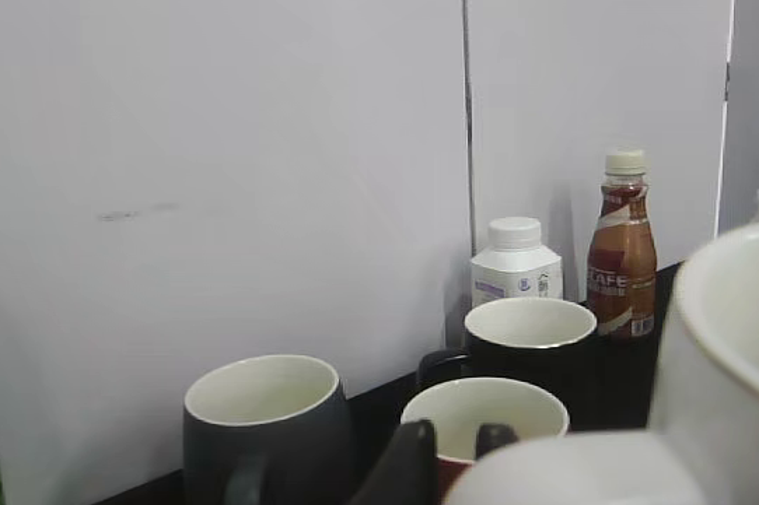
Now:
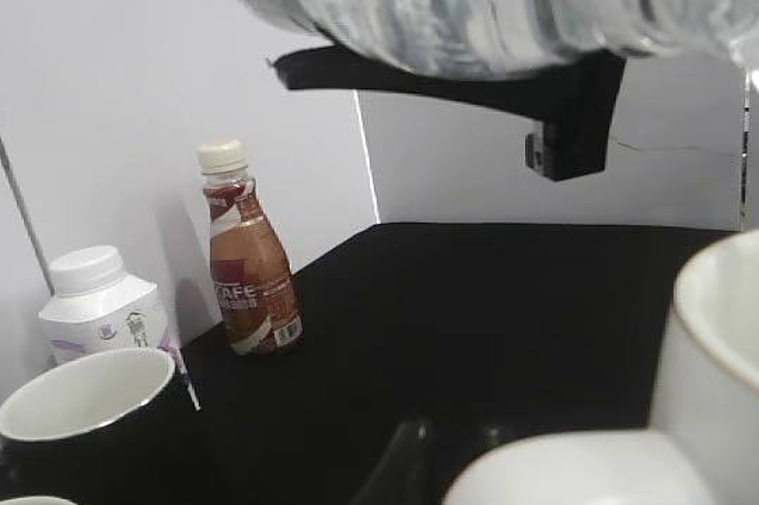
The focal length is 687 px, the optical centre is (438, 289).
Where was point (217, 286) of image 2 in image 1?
[592, 271]
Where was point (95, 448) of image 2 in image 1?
[540, 363]
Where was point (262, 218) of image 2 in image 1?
[645, 221]
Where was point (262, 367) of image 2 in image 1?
[616, 349]
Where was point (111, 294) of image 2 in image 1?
[530, 256]
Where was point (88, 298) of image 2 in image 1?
[514, 255]
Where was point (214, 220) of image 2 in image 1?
[605, 214]
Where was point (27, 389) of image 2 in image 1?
[480, 310]
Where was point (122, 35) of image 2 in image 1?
[566, 50]
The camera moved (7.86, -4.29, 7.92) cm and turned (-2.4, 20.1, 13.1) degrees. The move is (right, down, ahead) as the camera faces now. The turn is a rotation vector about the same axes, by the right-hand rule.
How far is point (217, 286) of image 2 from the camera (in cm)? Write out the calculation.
In image 1: (592, 271)
Lens distortion: small
Without the rotation = (592, 271) rotated by (2.4, -20.1, -13.1) degrees = (339, 236)
Shift in x = 339 - 217 = 122 px
Pixels from centre = 339 - 438 = -99 px
Depth = (focal length × move right - pixels from centre × move ahead) / shift = (687 × 7.86 - (-99) × 7.92) / 122 = (5399.82 - (-784.08)) / 122 = 6183.9 / 122 = 50.7 cm
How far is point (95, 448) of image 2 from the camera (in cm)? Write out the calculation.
In image 1: (540, 363)
Lens distortion: small
Without the rotation = (540, 363) rotated by (2.4, -20.1, -13.1) degrees = (309, 337)
Shift in x = 309 - 95 = 214 px
Pixels from centre = 309 - 438 = -129 px
Depth = (focal length × move right - pixels from centre × move ahead) / shift = (687 × 7.86 - (-129) × 7.92) / 214 = (5399.82 - (-1021.68)) / 214 = 6421.5 / 214 = 30.0 cm
